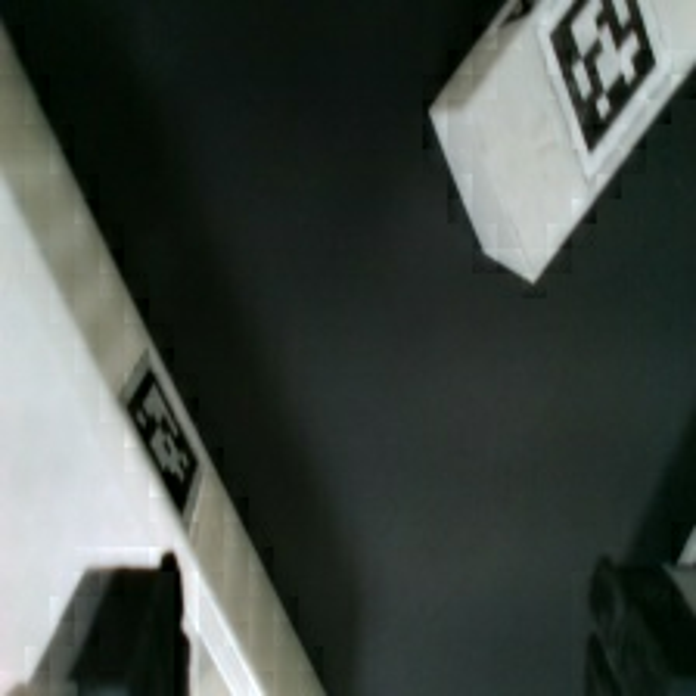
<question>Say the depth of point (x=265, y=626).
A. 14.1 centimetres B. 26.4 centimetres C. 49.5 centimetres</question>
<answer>A.</answer>
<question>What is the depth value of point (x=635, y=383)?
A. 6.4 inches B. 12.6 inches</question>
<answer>A.</answer>
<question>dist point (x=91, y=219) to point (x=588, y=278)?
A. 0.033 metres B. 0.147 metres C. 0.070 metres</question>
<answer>B.</answer>
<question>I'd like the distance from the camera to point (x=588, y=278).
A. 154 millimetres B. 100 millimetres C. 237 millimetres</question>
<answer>A.</answer>
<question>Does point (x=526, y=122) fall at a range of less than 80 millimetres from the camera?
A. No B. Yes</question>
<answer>A.</answer>
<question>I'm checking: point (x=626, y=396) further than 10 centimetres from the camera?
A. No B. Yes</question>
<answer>B.</answer>
